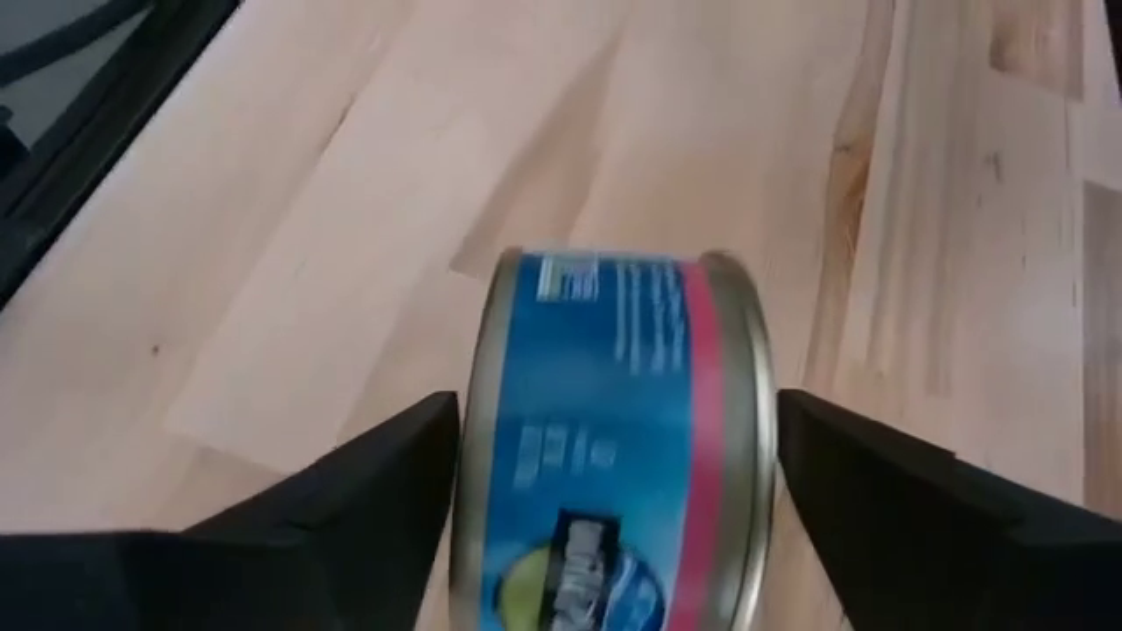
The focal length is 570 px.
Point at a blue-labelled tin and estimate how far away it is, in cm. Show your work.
Pixel: (617, 430)
Opposite edges: (463, 440), (775, 440)
Size in pixels = 775 - 463 = 312 px
Real size: about 4.8 cm
Depth = focal length * real size / size in pixels = 570 * 4.8 / 312 = 8.8 cm
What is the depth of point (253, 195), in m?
0.169
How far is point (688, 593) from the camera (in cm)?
8.5
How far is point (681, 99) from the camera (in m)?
0.206
